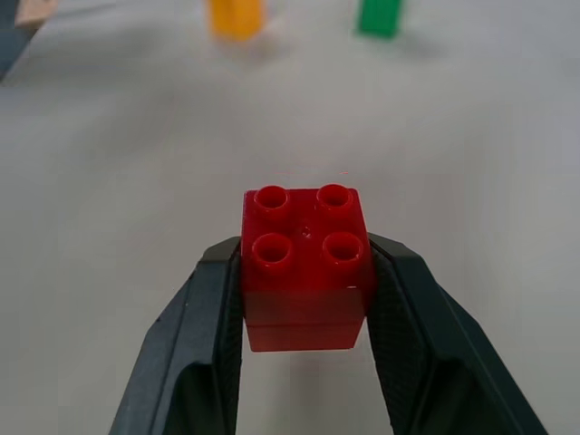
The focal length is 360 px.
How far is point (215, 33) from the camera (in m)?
0.292
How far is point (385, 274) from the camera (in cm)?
7.4
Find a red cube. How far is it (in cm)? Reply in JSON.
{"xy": [305, 266], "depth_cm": 8.0}
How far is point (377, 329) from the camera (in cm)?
7.9
